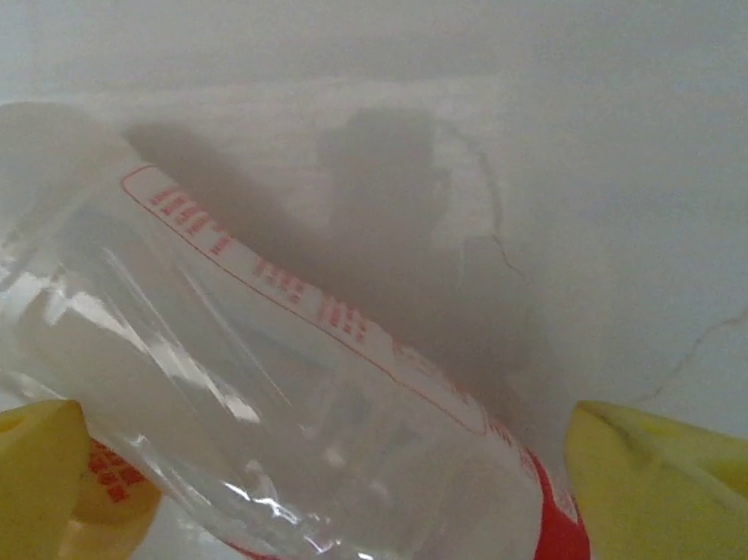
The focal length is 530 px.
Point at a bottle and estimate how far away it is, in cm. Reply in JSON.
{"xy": [64, 272], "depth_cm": 9.1}
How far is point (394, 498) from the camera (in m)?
0.089
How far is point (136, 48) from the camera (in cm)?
13.0
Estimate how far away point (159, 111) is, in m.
0.132
